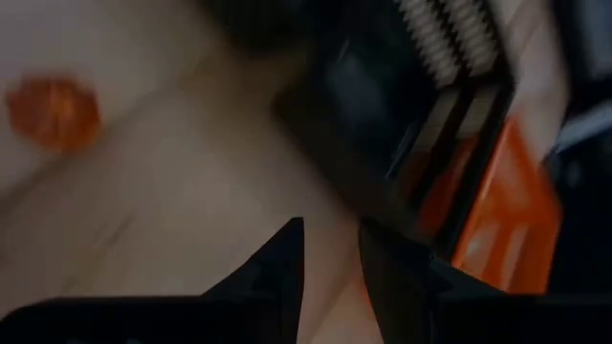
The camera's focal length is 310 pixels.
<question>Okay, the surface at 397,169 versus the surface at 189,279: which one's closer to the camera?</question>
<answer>the surface at 189,279</answer>
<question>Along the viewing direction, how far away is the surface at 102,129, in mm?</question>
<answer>approx. 110 millimeters</answer>
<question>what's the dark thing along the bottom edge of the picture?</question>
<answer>it's the pair of black gripper fingers.</answer>
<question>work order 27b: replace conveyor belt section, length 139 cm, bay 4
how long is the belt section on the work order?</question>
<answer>139 cm</answer>
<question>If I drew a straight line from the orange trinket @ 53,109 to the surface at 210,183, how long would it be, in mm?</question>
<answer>approx. 59 millimeters</answer>
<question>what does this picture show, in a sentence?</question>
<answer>a dark, out-of-focus view past a black gripper at a light surface with some orange and black items on it.</answer>
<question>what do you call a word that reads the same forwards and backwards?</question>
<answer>it's called a palindrome.</answer>
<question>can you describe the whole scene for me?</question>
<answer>it's a dim, blurry close view looking at a pale surface. a small orange thing sits off to the left, while dark slatted shapes and a bigger orange piece with openings fill the right side. two black gripper fingers poke in from below.</answer>
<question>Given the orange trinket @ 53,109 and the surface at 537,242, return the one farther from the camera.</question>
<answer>the surface at 537,242</answer>
